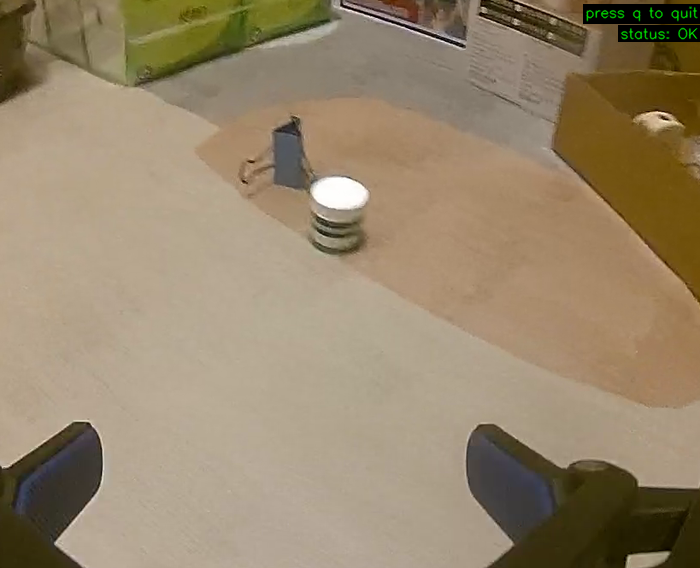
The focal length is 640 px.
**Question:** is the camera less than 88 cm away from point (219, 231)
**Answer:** yes

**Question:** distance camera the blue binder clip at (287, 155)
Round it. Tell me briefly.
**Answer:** It's roughly 39 cm from the lens.

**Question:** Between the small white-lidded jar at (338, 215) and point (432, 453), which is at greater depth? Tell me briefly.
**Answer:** The farther one is the small white-lidded jar at (338, 215).

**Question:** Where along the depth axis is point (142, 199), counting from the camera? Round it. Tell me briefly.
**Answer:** Somewhere near 39 cm.

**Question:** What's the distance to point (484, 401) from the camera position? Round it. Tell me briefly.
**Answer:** 29 cm, roughly.

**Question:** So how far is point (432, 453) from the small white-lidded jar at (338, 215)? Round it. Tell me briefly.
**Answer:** Around 14 cm, point to point.

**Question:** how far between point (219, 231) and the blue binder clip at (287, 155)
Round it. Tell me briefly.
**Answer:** About 7 cm.

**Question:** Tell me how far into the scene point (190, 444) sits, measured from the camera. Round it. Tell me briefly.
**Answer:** About 26 cm.

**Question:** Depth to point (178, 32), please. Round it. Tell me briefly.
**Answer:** Close to 51 cm.

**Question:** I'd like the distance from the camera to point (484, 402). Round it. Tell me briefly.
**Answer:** It's roughly 29 cm from the lens.

